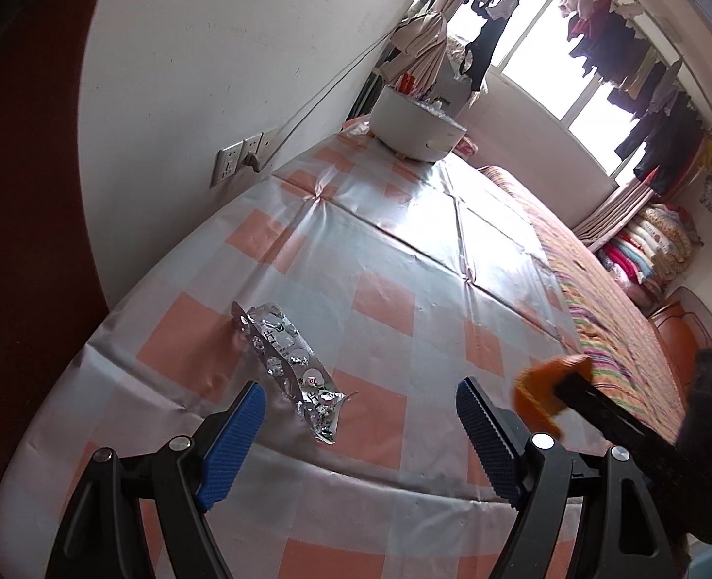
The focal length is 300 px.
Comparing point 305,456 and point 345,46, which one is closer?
point 305,456

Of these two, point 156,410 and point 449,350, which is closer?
point 156,410

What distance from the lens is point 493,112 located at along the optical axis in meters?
2.008

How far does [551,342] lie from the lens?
0.361m

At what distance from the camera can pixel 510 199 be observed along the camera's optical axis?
829mm

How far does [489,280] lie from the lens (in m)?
0.377

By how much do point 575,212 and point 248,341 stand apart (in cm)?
319.2

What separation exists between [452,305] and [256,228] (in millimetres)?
203

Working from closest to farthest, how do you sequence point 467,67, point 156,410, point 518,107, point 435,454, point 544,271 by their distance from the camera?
point 156,410
point 435,454
point 544,271
point 467,67
point 518,107

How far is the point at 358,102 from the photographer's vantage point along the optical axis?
1.415 metres

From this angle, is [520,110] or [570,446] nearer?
[570,446]

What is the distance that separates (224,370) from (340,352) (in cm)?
7.9

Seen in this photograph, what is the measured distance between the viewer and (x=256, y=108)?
52.3cm

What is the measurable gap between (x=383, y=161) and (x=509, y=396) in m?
0.418

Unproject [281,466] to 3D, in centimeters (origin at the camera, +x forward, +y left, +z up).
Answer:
(13.3, 3.9, -9.1)

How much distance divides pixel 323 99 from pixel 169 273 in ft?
3.163

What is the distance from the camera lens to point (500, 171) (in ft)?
4.165

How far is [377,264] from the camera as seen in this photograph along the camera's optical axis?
28.3 cm

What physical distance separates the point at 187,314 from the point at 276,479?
0.363 feet

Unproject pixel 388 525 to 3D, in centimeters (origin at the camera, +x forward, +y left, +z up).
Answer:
(13.0, -1.8, -13.3)

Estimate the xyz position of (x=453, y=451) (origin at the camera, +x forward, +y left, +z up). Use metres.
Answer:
(0.182, -0.069, -0.115)

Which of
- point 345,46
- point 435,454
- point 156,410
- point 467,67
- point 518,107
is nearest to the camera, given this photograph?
point 156,410

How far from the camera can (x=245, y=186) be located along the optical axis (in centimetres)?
72.8
